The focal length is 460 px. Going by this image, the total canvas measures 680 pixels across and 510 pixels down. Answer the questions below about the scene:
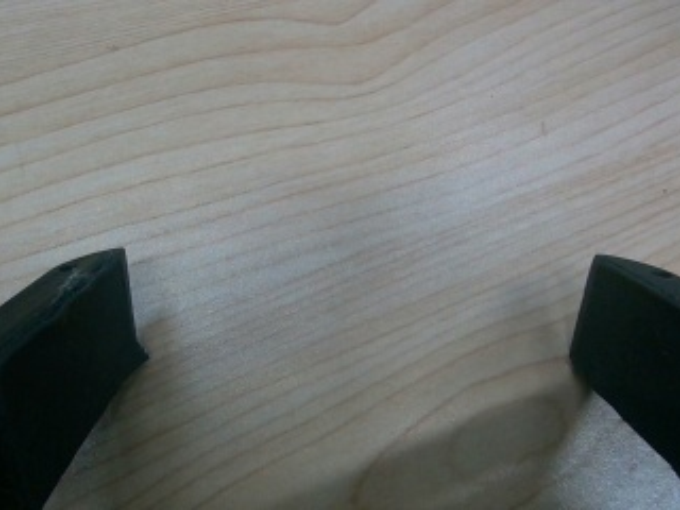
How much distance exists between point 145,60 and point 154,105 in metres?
0.017

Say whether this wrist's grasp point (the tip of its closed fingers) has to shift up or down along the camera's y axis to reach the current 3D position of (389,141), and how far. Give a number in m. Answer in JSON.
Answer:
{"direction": "up", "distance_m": 0.037}

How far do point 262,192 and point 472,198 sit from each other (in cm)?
5.1

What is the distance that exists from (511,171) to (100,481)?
0.114 m

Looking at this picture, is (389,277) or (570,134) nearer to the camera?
(389,277)

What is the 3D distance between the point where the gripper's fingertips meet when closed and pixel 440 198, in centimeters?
3.1

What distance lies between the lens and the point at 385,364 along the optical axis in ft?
0.315

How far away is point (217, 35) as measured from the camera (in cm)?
13.3

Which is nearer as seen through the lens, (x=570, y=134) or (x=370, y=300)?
(x=370, y=300)

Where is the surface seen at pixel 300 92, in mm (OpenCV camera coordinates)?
(-11, -44, 125)

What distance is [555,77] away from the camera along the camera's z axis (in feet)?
0.438

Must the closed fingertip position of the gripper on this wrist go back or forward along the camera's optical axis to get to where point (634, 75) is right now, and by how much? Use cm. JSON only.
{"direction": "forward", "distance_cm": 2.2}

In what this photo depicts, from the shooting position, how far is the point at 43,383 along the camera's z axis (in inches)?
2.32

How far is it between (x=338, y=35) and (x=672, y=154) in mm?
95

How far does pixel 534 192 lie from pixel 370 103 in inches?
1.89

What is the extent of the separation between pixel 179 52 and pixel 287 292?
0.080 metres

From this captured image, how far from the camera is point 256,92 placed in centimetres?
12.5

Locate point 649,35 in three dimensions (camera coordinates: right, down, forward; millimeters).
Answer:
(92, -66, 143)

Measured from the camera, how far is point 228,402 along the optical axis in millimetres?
91

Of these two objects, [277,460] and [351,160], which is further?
[351,160]

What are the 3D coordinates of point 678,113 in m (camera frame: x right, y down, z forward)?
(0.092, -0.038, 0.130)

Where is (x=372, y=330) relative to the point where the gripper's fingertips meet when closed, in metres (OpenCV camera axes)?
(0.005, 0.008, -0.015)

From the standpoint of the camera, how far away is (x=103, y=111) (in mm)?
119

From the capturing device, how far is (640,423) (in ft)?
0.252

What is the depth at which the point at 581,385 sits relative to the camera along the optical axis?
97mm
